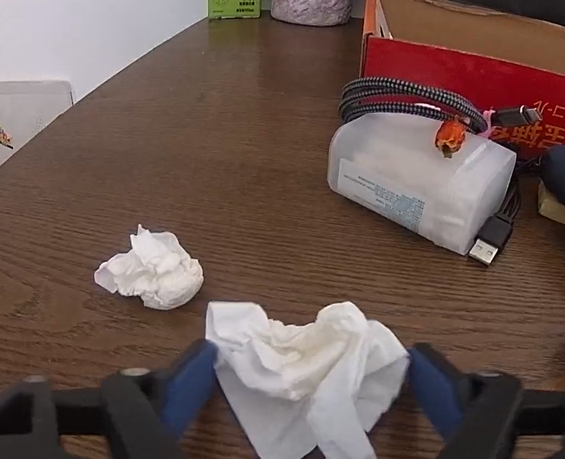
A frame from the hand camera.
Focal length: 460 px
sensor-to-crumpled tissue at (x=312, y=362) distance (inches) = 5
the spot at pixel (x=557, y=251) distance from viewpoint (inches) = 8
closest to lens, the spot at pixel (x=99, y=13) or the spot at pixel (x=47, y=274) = spot at pixel (x=47, y=274)
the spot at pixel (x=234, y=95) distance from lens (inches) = 14
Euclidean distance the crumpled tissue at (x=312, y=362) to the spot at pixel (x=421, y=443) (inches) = 2
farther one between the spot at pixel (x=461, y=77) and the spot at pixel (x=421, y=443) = spot at pixel (x=461, y=77)
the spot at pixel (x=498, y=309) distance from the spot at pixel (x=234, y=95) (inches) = 10
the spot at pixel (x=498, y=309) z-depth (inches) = 7
